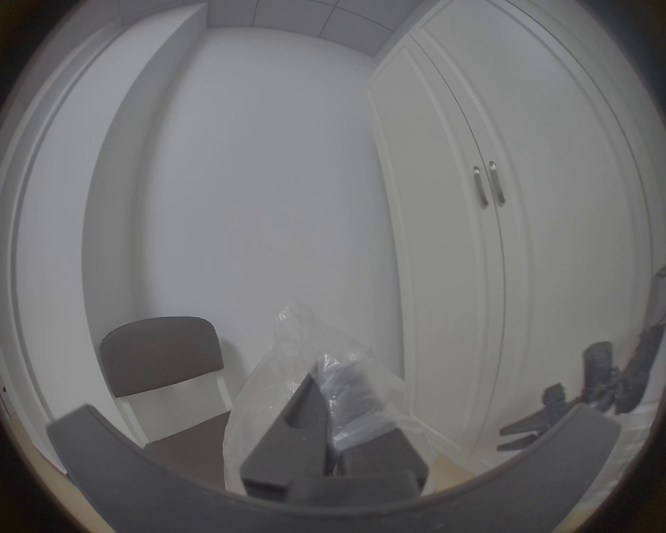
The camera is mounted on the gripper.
Q1. I'm wondering how far the spot at (452, 349) is from the spot at (280, 295). (in cm) Leave out the unit.
A1. 66.9

Q2. Tell me how far into the scene the spot at (191, 135) sits, measured from the camera. (in cm) Leave out the unit.
A2. 56.5

Q3. distance camera the spot at (470, 140)
(in cm) Leave out the unit.
A3. 35.4

Q4. Tell me by how much the spot at (261, 170) is farther from the camera than the spot at (452, 349). (in cm) Leave out the unit.
A4. 22.1

Q5. Need depth of the spot at (239, 285) from the camera. (in cm) Leave out the unit.
A5. 65.4

Q6. Distance of the spot at (280, 295) from the lens? (in cm) Leave out the unit.
A6. 72.0

Q7. If you stretched a string from the spot at (470, 140) straight to the spot at (191, 135), how long would it be? (in cm) Leave out the unit.
A7. 107.3

Q8. Can you tell how far the spot at (229, 164) is from the camera? (in cm) Leave out the unit.
A8. 64.7

